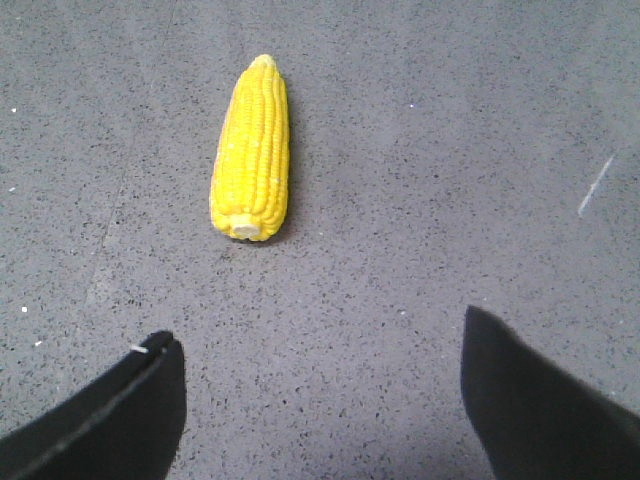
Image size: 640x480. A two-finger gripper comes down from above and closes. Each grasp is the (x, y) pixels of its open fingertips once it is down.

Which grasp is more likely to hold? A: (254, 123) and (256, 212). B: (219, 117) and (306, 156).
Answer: B

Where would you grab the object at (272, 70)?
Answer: [[213, 142], [302, 143]]

